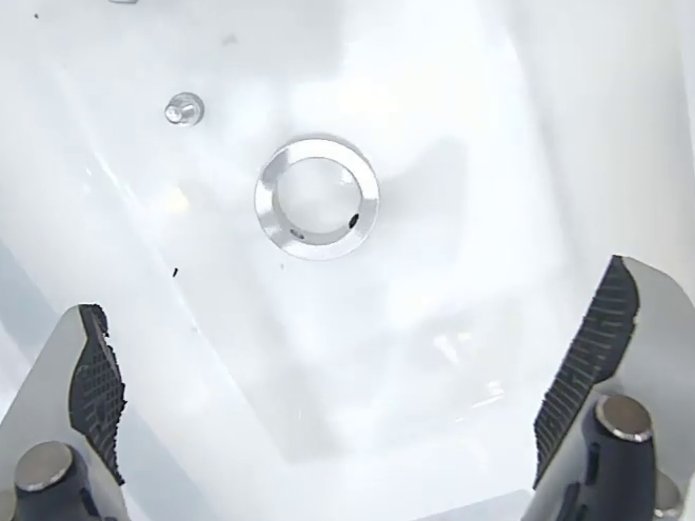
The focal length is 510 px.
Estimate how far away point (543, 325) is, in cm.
24.6
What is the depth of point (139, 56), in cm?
19.0
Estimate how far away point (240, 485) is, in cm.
28.2
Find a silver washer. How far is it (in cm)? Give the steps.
Pixel: (306, 244)
Opposite edges: (254, 198), (378, 198)
Apparent span = 378 - 254 = 124 px
Actual span ≈ 5.2 cm
Distance from the camera = focal length × actual span / apparent span = 510 × 5.2 / 124 = 21.4 cm
